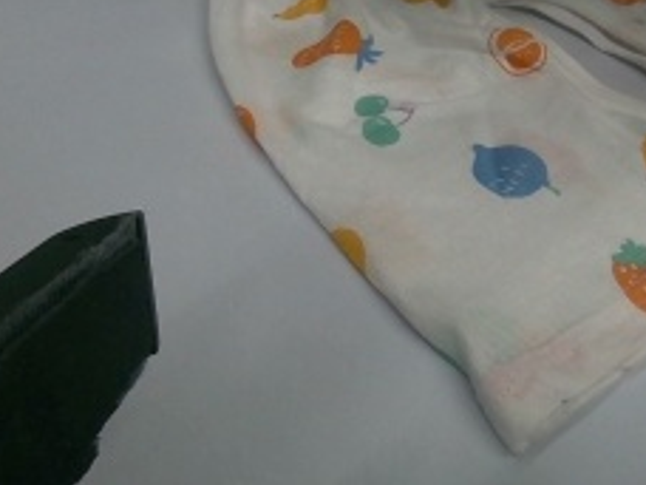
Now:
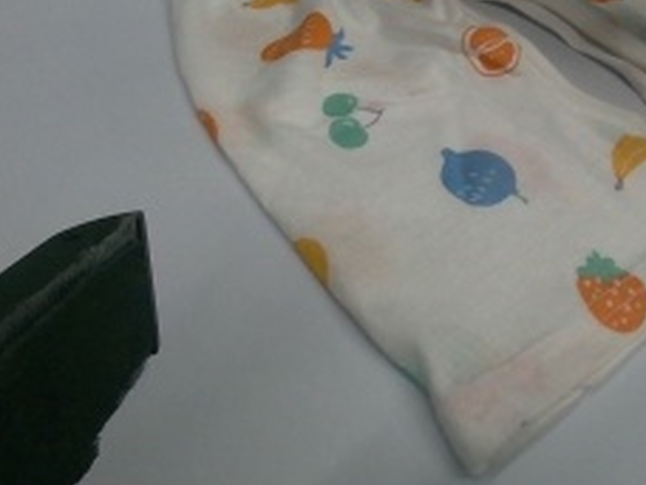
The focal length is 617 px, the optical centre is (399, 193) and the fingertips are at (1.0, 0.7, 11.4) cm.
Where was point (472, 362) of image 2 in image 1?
[510, 344]
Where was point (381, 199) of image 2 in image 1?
[414, 192]
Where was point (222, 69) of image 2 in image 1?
[257, 73]
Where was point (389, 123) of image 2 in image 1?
[421, 121]
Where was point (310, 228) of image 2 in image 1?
[346, 219]
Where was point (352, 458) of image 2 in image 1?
[393, 436]
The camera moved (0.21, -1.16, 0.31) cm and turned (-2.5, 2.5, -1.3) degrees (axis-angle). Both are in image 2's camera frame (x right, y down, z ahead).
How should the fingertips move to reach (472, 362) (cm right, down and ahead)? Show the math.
Same point in image 1: (510, 344)
Lens distortion: small
With the camera's turn undone = (510, 344) rotated by (2.5, -2.5, 1.3) degrees = (478, 317)
Disparity in y = 317 − 362 = -45 px
Pixels from centre = 317 − 193 = 124 px
Depth = (focal length × move down − pixels from centre × move ahead) ÷ disparity = (617 × (-1.16) − 124 × 0.31) ÷ (-45) = (-715.72 − 38.44) ÷ (-45) = -754.16 ÷ (-45) = 16.8 cm
Right of the camera = (x − centre x) × depth ÷ focal length = (472 − 399) × 16.8 ÷ 617 = 2.0 cm
Down from the camera = (y − centre y) × depth ÷ focal length = (362 − 193) × 16.8 ÷ 617 = 4.6 cm
From the fingertips = (right, down, depth) − fingertips = (2.0, 4.6, 16.8) − (1.0, 0.7, 11.4) = (1.0, 3.9, 5.4) cm
If I closed now, would that point be between the fingertips? no
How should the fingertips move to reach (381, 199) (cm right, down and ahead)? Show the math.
Same point in image 1: (414, 192)
Lens distortion: small
With the camera's turn undone = (414, 192) rotated by (2.5, -2.5, 1.3) degrees = (387, 165)
Disparity in y = 165 − 199 = -34 px
Pixels from centre = 165 − 193 = -28 px
Depth = (focal length × move down − pixels from centre × move ahead) ÷ disparity = (617 × (-1.16) − (-28) × 0.31) ÷ (-34) = (-715.72 − (-8.68)) ÷ (-34) = -707.04 ÷ (-34) = 20.8 cm
Right of the camera = (x − centre x) × depth ÷ focal length = (381 − 399) × 20.8 ÷ 617 = -0.6 cm
Down from the camera = (y − centre y) × depth ÷ focal length = (199 − 193) × 20.8 ÷ 617 = 0.2 cm
From the fingertips = (right, down, depth) − fingertips = (-0.6, 0.2, 20.8) − (1.0, 0.7, 11.4) = (-1.6, -0.5, 9.4) cm
If I closed now, would that point be between the fingertips? no
